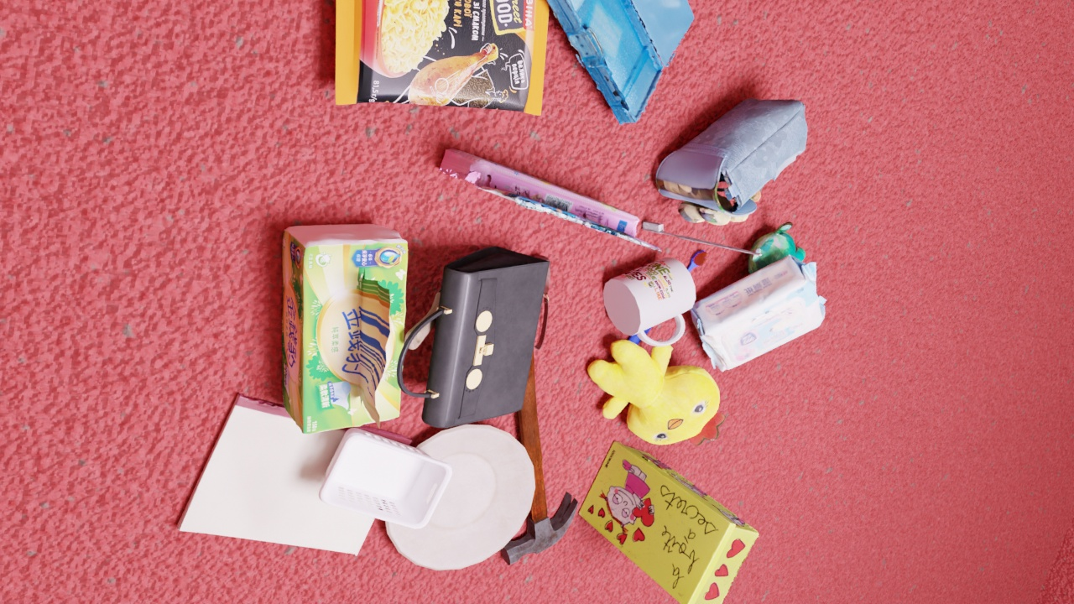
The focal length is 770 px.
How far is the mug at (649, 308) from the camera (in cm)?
97.2
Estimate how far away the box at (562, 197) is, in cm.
80.6
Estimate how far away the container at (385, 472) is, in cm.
83.3
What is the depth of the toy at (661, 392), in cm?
102.8
